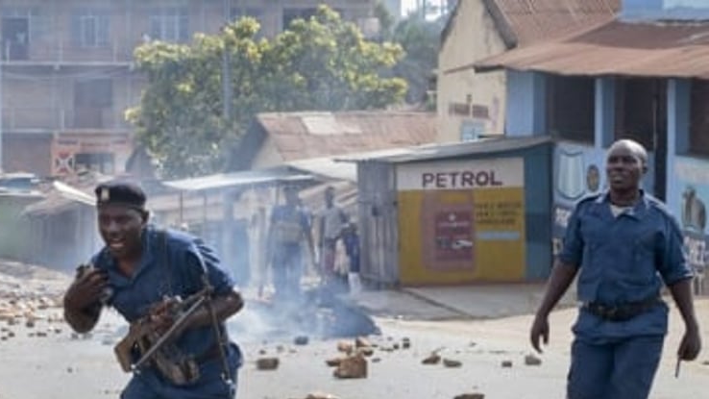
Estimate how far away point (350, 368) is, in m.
16.641
